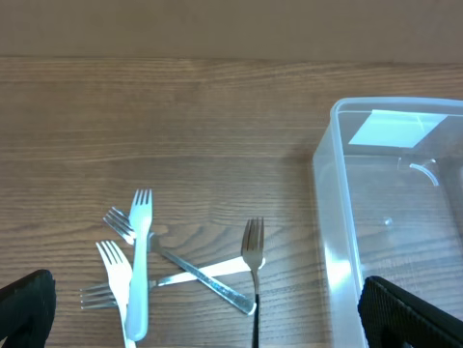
Compared with the jaws, the dark handle seen at 257,315 is further to the right in the image.
the on-screen vertical direction for getting the metal fork seen at 252,247 to the dark handle seen at 257,315 is down
The correct sideways move for the gripper to line up with the metal fork seen at 252,247 is to the right.
